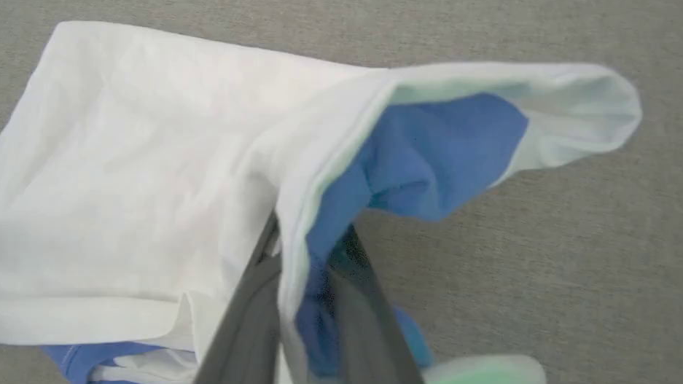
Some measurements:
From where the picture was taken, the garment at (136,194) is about 18 cm away.
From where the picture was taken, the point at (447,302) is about 18 cm away.
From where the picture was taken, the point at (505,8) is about 21 cm away.
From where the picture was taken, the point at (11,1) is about 25 cm away.
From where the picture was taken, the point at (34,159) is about 19 cm away.
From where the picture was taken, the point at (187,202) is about 17 cm away.
